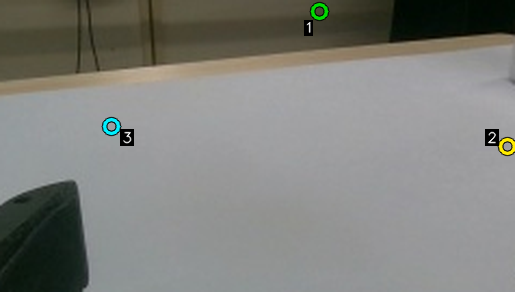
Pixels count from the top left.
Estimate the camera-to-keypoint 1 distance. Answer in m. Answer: about 1.790 metres
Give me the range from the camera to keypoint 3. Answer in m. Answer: about 0.356 metres
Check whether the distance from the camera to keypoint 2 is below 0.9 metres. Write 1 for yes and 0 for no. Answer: 1
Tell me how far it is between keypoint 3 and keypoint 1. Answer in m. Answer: about 1.553 metres
